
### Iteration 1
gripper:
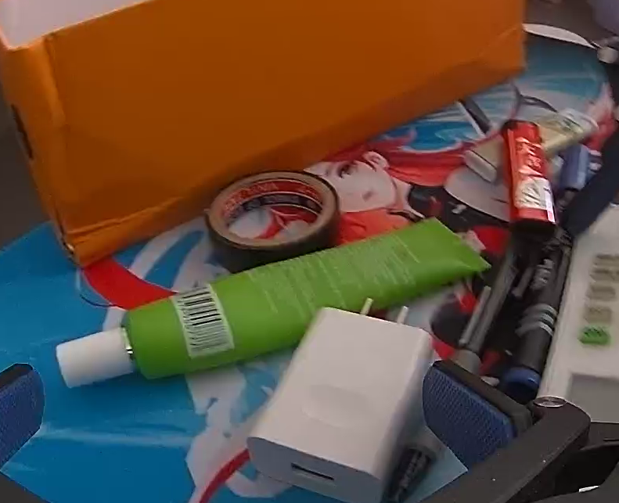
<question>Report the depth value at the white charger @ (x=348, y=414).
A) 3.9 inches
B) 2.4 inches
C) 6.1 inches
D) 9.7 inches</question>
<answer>C)</answer>
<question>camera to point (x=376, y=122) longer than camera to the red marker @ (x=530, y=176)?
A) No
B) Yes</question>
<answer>B)</answer>

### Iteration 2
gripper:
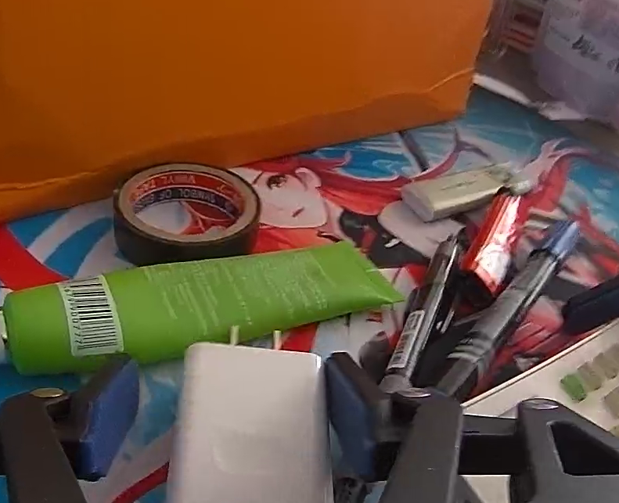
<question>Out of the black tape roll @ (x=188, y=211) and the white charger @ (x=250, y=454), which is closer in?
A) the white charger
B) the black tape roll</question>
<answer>A)</answer>
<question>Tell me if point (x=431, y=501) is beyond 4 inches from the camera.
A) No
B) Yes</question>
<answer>A)</answer>

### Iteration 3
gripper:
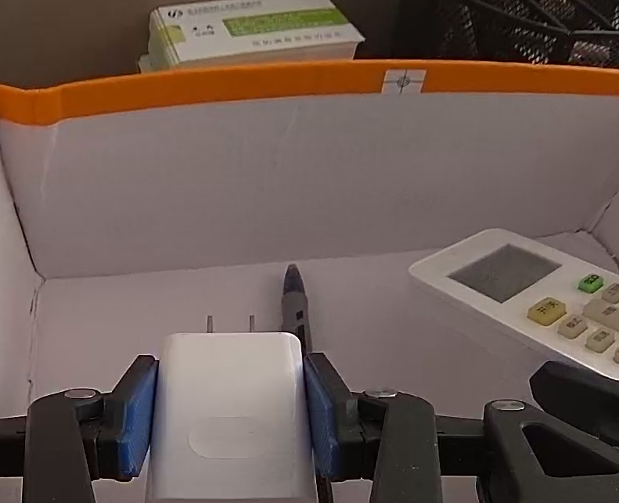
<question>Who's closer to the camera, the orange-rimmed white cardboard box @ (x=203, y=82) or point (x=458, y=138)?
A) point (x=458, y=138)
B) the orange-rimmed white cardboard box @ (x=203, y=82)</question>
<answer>B)</answer>
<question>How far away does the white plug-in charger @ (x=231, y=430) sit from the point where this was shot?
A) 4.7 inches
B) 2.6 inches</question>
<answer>A)</answer>
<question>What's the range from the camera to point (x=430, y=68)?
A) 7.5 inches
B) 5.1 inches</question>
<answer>A)</answer>
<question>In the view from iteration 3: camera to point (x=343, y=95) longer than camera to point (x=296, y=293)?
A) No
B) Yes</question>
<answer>A)</answer>
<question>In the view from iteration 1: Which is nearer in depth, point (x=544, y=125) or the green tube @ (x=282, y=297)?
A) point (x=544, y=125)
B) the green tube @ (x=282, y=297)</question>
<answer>B)</answer>

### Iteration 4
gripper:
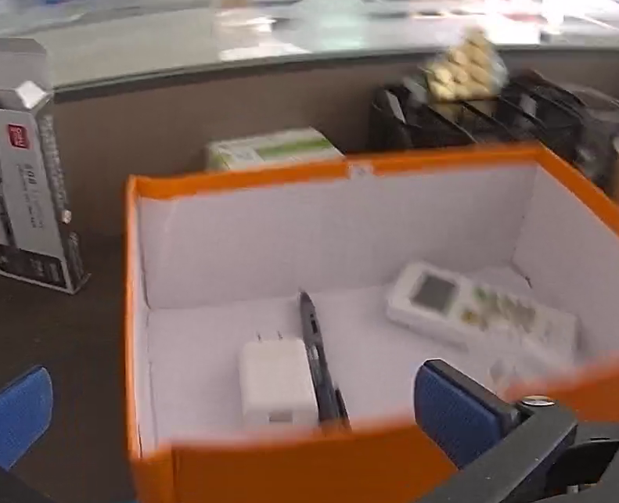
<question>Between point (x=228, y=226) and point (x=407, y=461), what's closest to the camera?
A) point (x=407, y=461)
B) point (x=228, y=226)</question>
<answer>A)</answer>
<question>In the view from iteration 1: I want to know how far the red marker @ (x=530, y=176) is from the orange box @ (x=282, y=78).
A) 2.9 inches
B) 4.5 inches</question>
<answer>B)</answer>
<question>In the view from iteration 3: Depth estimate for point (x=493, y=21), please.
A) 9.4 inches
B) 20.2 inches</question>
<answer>A)</answer>
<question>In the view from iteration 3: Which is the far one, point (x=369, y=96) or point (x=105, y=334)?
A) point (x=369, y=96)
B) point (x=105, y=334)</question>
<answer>B)</answer>
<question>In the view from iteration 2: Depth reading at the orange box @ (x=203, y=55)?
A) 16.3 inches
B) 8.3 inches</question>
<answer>B)</answer>
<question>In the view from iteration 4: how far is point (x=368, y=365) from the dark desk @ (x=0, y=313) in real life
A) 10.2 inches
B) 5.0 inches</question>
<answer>A)</answer>
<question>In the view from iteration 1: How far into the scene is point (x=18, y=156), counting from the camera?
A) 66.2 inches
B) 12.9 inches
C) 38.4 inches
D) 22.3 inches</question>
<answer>B)</answer>
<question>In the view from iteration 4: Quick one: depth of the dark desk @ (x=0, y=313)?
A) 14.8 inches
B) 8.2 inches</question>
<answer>A)</answer>
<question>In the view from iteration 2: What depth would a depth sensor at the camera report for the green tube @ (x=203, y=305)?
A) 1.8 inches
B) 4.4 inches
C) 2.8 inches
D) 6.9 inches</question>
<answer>D)</answer>
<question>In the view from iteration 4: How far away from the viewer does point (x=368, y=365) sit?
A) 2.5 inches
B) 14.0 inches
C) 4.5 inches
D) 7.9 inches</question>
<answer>B)</answer>
